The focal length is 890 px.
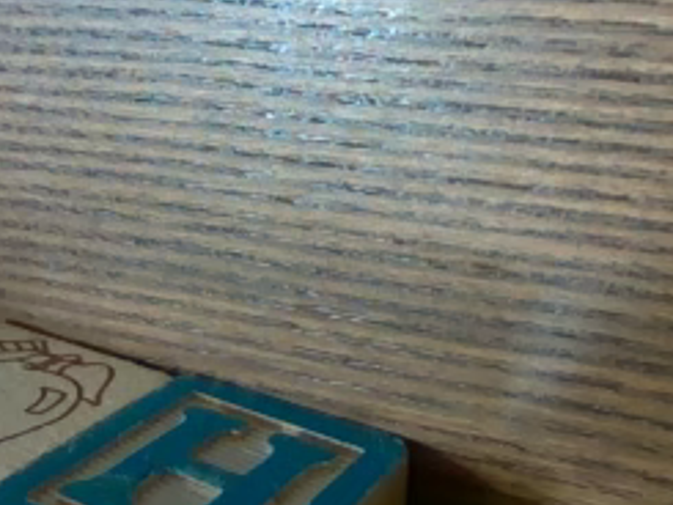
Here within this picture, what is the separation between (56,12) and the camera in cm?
10.1

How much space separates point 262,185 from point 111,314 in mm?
30

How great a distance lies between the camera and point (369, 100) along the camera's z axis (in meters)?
0.08

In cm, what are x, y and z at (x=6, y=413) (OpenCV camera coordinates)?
(-3.4, 1.7, 9.8)

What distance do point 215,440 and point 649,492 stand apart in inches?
1.72

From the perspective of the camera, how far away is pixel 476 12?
7.6cm

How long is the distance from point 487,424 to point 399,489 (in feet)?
0.04

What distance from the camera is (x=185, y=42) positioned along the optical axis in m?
0.09

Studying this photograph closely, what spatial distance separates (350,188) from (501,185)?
0.02 m

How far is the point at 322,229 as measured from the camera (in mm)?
91

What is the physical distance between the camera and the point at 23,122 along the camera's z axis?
10.9 centimetres

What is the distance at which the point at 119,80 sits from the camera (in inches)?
3.91

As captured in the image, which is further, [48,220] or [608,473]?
[48,220]

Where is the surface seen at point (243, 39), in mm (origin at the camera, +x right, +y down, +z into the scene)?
(-9, -21, 89)

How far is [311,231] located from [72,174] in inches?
1.26

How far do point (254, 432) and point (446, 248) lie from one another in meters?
0.03

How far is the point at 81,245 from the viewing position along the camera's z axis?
0.11m

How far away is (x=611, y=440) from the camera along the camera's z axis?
0.267ft

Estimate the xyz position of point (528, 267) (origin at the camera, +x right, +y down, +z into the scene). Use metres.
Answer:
(0.018, 0.001, 0.081)

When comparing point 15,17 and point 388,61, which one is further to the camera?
point 15,17

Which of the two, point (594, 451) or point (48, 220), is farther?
point (48, 220)
